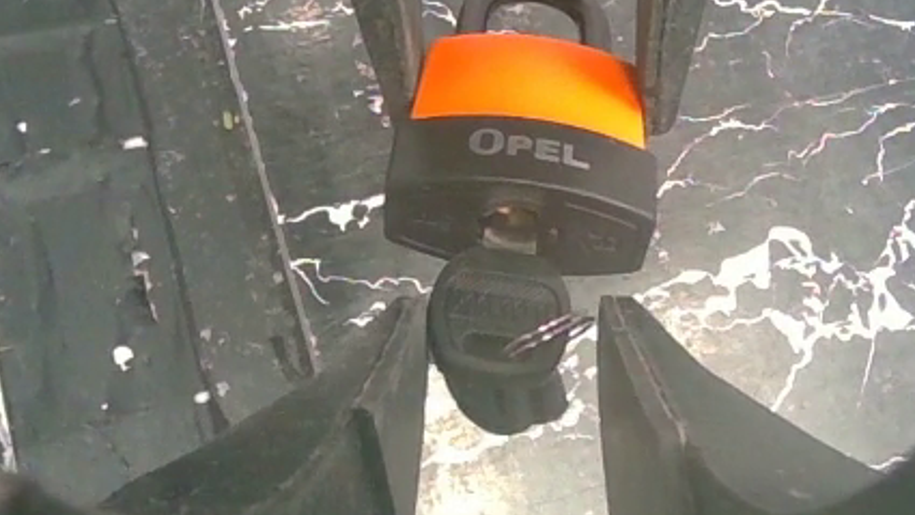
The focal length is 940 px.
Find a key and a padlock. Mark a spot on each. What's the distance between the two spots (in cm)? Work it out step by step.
Key: pixel (502, 326), depth ~ 14.4 cm
Padlock: pixel (522, 173), depth ~ 15.2 cm
Difference in the image plane ~ 2.4 cm
Depth difference = 15.2 - 14.4 = 0.8 cm
Total distance = sqrt(difference in the image plane**2 + depth difference**2) = sqrt(2.4**2 + 0.8**2) = 2.5 cm
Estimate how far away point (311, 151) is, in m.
0.356
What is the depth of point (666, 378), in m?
0.106
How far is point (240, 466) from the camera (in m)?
0.084
